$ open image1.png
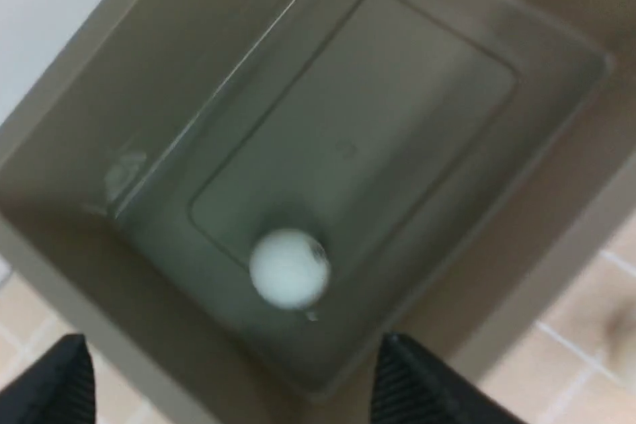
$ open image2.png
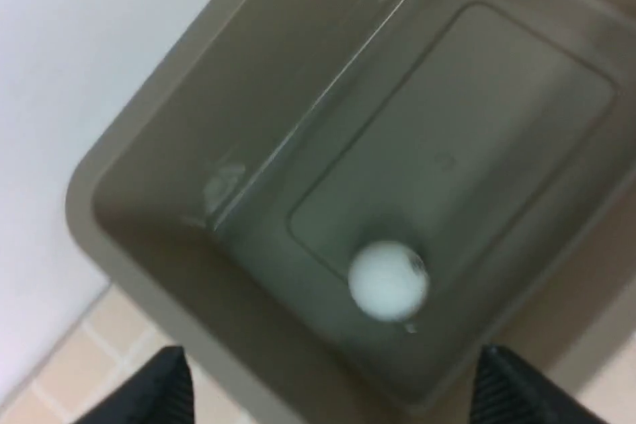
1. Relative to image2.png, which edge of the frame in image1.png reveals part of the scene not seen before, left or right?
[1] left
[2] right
[2] right
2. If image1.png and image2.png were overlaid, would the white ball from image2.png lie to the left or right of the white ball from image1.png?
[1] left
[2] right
[2] right
